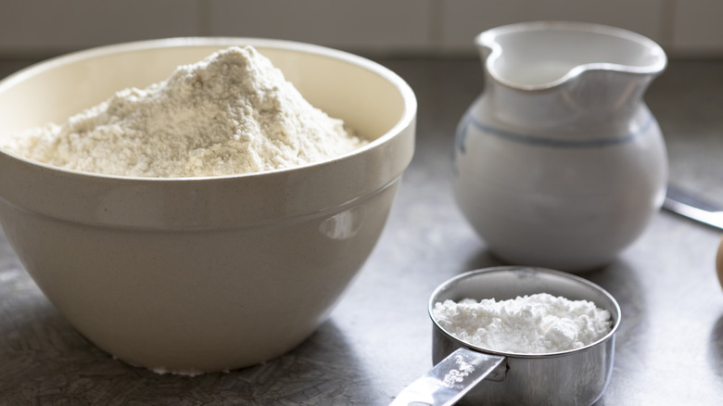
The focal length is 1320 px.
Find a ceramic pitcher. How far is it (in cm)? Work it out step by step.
Location: (561, 144)
Edge pixels: (546, 266), (576, 23)
Size in pixels = sqrt((576 - 546)**2 + (266 - 23)**2) = 245 px
Real size ~ 11.8 cm
Distance = focal length * real size / size in pixels = 1320 * 11.8 / 245 = 63.6 cm
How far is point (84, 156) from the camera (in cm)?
56.8
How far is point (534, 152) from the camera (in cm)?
63.2
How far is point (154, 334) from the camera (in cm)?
55.4
